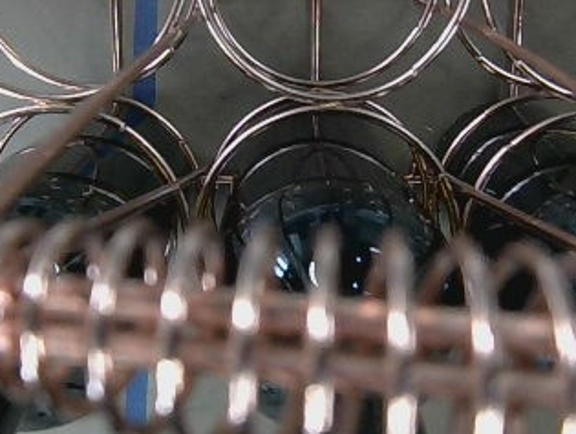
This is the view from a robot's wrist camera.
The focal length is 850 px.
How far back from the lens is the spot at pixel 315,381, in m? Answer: 0.123 m
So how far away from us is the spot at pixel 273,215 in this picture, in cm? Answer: 23.4 cm
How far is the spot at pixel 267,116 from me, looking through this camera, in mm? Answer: 362 mm
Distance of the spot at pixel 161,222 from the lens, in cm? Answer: 26.4 cm
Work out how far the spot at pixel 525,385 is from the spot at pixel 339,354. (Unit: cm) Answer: 2.7 cm
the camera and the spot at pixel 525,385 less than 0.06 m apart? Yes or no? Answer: no
